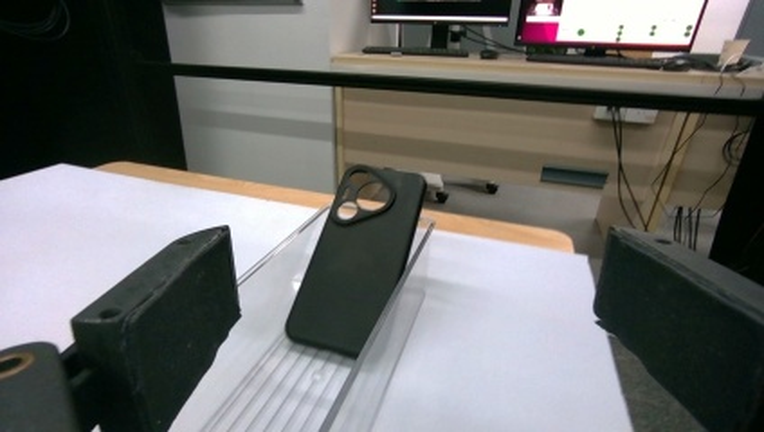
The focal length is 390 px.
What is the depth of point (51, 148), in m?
1.336
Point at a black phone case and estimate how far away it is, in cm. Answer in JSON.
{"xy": [359, 258], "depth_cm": 30.9}
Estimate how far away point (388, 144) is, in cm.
156.8
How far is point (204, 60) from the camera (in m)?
1.629
